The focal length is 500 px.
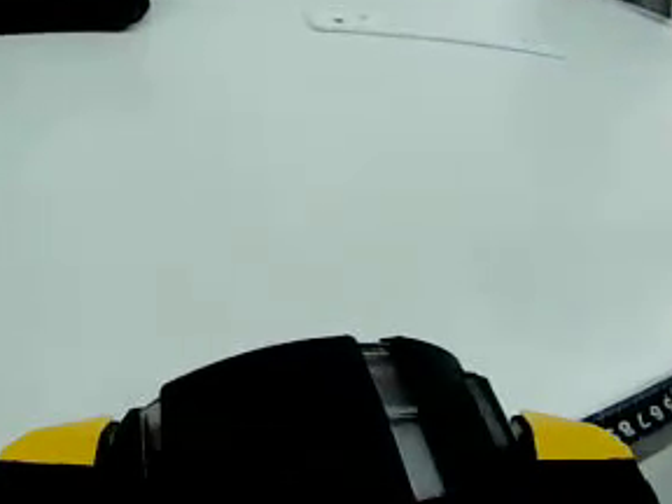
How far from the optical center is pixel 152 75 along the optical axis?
1.035 feet

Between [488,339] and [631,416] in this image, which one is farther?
[488,339]

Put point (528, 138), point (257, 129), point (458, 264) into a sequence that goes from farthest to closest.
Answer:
1. point (528, 138)
2. point (257, 129)
3. point (458, 264)

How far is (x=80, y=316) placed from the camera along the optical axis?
0.173m

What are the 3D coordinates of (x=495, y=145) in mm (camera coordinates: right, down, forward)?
(110, -71, 321)

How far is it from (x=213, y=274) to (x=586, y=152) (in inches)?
11.64

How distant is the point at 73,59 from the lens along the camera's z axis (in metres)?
0.320

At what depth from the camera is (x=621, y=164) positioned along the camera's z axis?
341 mm

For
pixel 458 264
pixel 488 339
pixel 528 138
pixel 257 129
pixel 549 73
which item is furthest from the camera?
pixel 549 73

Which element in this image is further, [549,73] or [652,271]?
[549,73]

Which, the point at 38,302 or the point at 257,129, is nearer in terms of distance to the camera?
the point at 38,302

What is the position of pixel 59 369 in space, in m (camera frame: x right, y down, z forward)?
(-0.098, 0.045, 0.154)

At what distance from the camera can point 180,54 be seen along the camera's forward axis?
1.133ft

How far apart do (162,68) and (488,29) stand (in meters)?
0.406

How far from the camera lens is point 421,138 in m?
0.308

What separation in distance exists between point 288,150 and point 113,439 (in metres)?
0.212

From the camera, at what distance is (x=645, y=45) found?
0.736 meters

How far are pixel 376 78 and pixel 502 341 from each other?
243 millimetres

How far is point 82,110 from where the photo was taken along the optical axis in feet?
0.891

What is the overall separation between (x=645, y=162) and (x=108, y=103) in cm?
41.6

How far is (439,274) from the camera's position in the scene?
8.83 inches

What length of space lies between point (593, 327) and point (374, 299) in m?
0.109

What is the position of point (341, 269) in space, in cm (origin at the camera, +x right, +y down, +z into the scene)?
(0.2, 0.8, 21.7)
